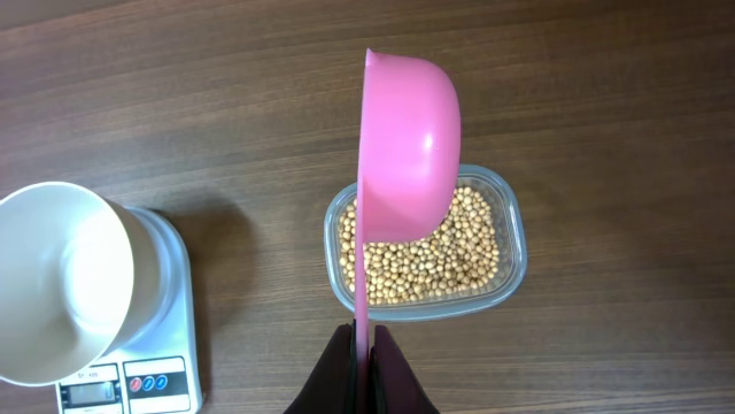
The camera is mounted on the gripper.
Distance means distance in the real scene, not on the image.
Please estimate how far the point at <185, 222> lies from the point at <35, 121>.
24.5 cm.
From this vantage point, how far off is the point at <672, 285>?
34.1 cm.
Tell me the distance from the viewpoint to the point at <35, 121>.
45.3 cm.
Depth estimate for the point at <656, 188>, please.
35.4 cm.
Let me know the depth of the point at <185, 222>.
40.9 cm.
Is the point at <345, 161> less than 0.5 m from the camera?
Yes.
